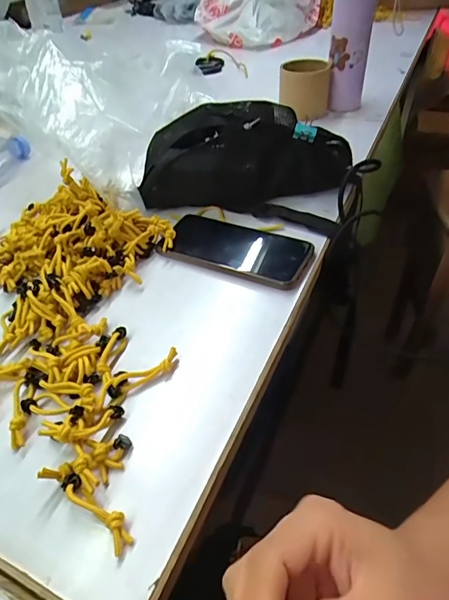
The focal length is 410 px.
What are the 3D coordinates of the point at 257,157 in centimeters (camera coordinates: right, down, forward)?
(3.9, -16.8, 49.0)

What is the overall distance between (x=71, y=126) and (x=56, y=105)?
0.037 meters

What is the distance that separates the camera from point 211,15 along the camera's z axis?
109.7 centimetres

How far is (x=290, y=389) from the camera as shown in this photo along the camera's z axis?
123.4 centimetres

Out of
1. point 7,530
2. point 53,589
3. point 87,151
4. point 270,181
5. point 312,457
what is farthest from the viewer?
point 312,457

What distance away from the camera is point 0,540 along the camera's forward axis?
0.257 m

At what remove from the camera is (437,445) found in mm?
1308

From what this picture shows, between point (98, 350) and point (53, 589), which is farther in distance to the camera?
point (98, 350)

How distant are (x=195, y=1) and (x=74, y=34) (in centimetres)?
35.1

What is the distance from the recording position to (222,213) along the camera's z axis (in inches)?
20.28

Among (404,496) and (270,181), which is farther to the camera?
(404,496)

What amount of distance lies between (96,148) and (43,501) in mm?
362

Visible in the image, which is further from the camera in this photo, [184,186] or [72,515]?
[184,186]

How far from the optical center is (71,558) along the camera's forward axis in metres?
0.249

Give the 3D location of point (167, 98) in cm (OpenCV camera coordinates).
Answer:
(-10.2, -35.9, 74.2)

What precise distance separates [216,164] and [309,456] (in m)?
1.067

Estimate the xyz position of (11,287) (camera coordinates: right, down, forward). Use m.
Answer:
(-0.205, -0.012, 0.400)

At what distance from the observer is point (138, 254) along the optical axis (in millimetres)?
459

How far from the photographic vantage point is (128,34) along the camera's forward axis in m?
1.368

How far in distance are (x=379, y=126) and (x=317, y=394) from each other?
79.7 centimetres

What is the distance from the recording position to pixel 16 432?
301mm

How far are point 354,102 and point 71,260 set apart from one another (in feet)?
1.999

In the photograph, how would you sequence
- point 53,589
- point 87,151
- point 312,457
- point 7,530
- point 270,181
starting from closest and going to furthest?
point 53,589
point 7,530
point 87,151
point 270,181
point 312,457
